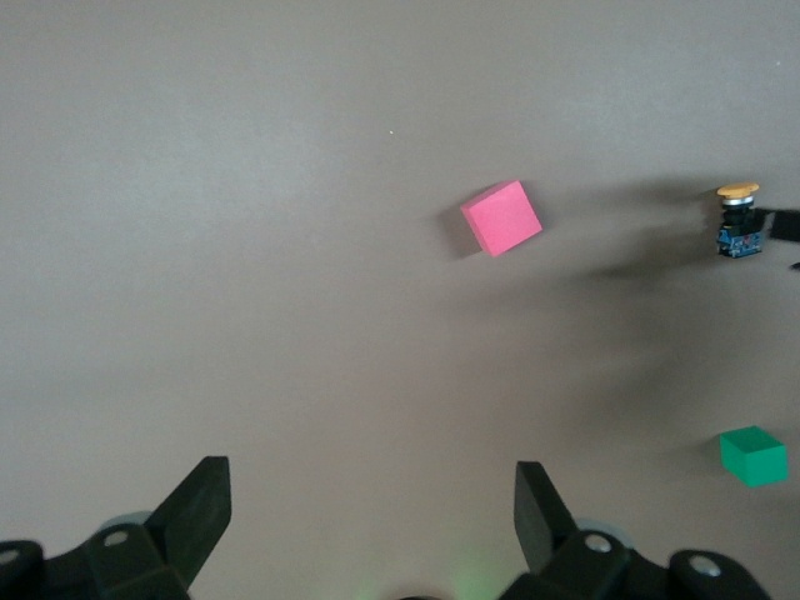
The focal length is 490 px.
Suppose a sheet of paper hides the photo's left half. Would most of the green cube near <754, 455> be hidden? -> No
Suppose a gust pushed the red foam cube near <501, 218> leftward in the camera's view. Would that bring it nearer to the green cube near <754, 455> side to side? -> No
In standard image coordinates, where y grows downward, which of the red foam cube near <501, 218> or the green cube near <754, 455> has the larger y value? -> The green cube
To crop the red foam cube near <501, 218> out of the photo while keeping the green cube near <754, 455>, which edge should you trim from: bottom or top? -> Top
